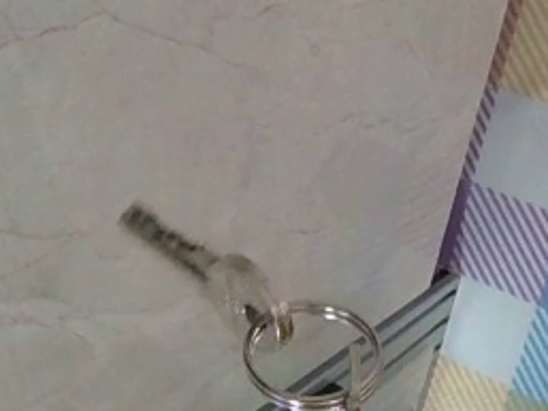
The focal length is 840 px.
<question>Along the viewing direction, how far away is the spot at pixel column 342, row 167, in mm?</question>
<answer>The camera is 484 millimeters from the spot at pixel column 342, row 167.</answer>
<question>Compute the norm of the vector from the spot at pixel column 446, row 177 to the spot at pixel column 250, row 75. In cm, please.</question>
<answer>Close to 30.1 centimeters.</answer>
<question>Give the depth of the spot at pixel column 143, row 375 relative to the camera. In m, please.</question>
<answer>0.395 meters from the camera.</answer>
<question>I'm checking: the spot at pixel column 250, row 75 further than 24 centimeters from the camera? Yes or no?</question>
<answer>Yes</answer>
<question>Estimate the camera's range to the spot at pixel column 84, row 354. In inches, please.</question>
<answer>Estimated at 13.9 inches.</answer>
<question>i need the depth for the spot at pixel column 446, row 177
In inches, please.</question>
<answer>It's about 25.1 inches away.</answer>
